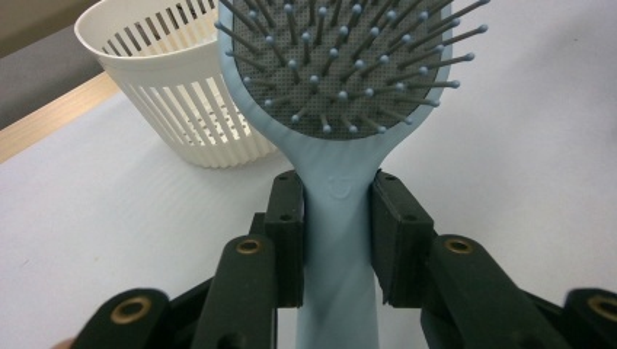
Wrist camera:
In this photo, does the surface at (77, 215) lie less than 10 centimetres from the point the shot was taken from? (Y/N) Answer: N
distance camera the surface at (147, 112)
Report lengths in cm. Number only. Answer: 20
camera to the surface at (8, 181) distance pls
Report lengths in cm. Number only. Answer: 27
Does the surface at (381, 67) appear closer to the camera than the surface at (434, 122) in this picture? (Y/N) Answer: Y
